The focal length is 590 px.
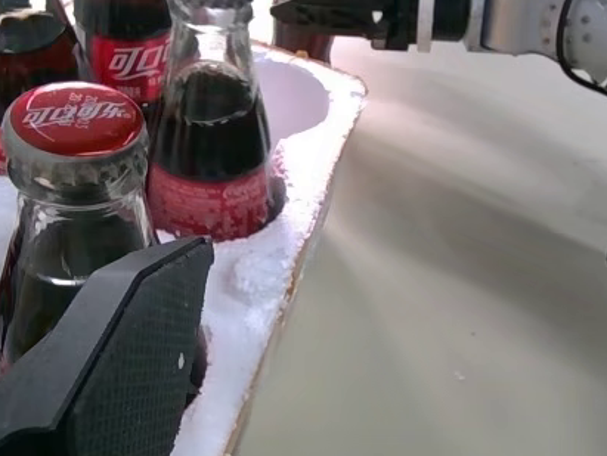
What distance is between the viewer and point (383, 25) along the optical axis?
395 millimetres

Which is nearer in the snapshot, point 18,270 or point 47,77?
point 18,270

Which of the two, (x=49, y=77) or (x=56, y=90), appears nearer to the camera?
(x=56, y=90)

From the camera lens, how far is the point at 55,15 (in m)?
0.226

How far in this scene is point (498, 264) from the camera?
36.9 centimetres

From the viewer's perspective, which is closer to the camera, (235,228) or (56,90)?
(56,90)

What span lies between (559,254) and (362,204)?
0.454ft

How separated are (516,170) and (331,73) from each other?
0.209m

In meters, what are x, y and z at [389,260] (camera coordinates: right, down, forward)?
(0.053, 0.020, 0.358)

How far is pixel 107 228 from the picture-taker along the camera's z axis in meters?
0.145

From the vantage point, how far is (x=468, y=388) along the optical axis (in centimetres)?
30.0

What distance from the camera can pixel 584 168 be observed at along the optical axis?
1.534ft

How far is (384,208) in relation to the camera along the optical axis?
392 millimetres

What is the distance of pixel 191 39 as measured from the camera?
20.5cm

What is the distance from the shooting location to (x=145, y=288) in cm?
7.8

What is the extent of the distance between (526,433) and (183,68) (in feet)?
0.773

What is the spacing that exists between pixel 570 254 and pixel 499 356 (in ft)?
0.367

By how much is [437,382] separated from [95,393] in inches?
10.29

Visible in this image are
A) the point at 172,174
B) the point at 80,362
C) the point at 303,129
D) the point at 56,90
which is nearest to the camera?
the point at 80,362

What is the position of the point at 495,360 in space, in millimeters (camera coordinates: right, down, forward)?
(106, 74, 315)

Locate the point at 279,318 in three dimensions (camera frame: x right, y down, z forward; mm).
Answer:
(-8, 33, 218)

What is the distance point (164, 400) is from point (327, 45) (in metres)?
0.404

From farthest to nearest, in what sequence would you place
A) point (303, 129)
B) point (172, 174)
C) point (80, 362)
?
point (303, 129), point (172, 174), point (80, 362)
